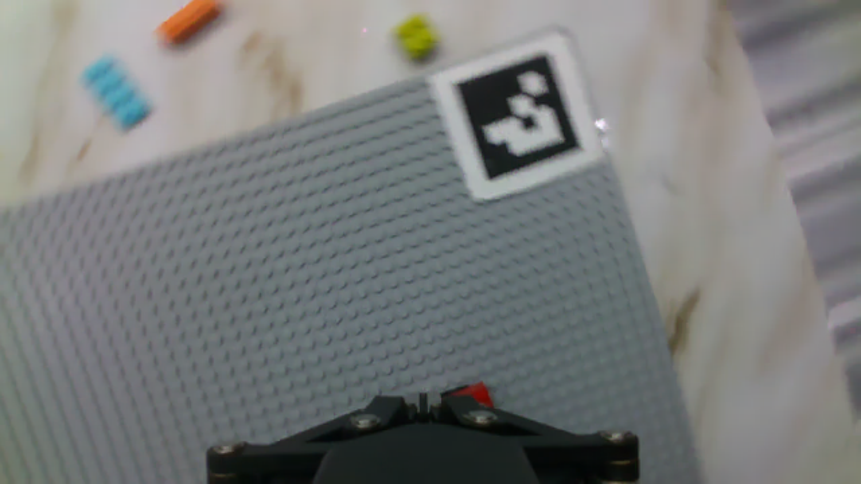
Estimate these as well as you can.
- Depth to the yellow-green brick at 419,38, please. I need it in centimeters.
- 28.7 cm
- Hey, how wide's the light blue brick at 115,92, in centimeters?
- 1.9 cm
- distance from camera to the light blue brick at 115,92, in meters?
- 0.282 m
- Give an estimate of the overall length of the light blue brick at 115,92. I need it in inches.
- 1.3 in
